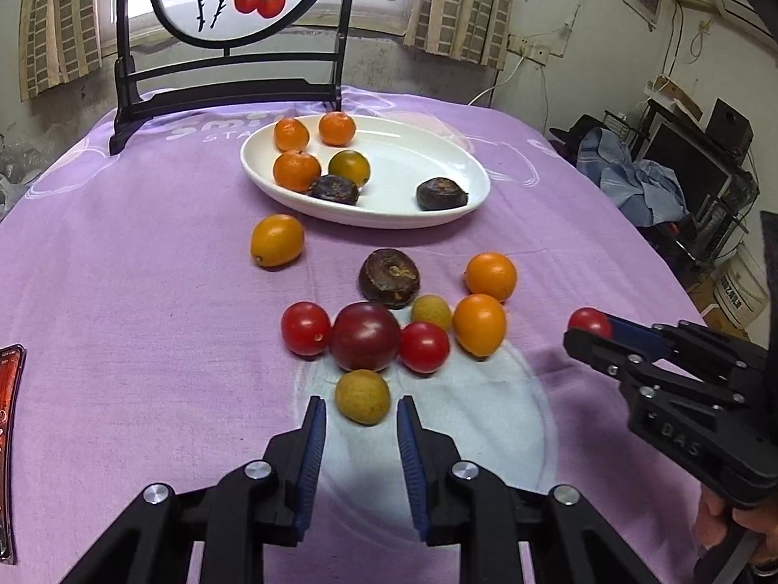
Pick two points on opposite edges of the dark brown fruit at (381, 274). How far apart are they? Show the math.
True size ≈ 4.1 cm
Endpoints: (361, 266), (419, 289)
Apparent size = sqrt((419 - 361)^2 + (289 - 266)^2) = 62 px
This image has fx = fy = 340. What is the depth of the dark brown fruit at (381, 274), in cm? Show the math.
Distance = focal length * true size / apparent size = 340 * 4.1 / 62 = 22.5 cm
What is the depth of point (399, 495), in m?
0.15
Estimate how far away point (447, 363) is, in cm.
20.6
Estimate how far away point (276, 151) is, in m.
0.34
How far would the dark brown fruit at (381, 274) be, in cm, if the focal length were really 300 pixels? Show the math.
Distance = focal length * true size / apparent size = 300 * 4.1 / 62 = 19.8 cm
